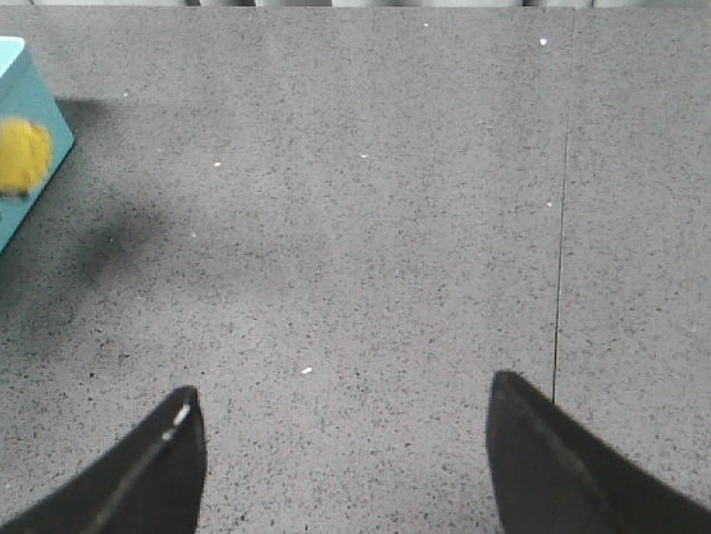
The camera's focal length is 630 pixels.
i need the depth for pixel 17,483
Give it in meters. 0.392
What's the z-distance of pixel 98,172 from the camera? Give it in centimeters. 54.1
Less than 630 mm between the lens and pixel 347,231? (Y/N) Y
